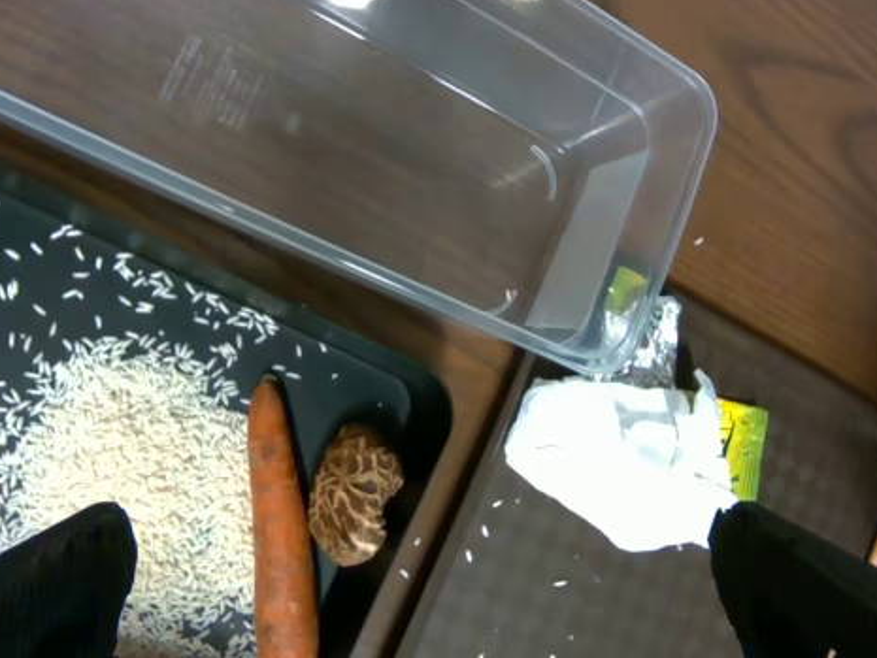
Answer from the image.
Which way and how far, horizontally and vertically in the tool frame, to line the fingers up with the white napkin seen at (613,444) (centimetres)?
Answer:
9.4 cm right, 12.0 cm down
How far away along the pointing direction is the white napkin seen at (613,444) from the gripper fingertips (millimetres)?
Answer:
approx. 180 mm
